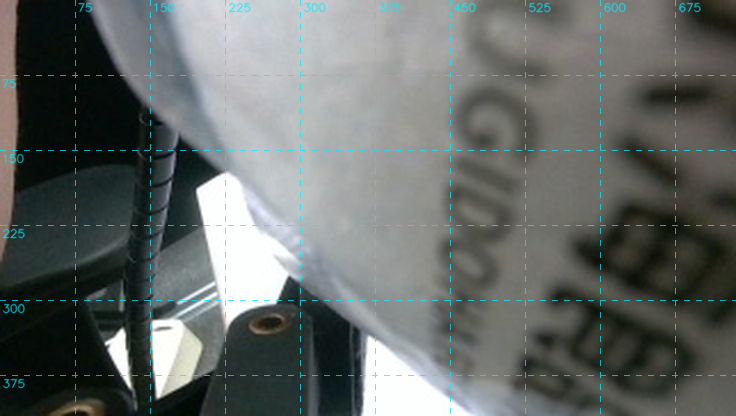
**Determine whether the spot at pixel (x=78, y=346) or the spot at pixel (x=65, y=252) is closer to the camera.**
The spot at pixel (x=65, y=252)

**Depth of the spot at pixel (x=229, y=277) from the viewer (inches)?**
~12.6 in

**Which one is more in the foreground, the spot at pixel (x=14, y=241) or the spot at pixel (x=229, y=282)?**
The spot at pixel (x=14, y=241)

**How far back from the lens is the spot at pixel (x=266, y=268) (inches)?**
~12.3 in

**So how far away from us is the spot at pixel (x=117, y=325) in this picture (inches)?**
~48.1 in

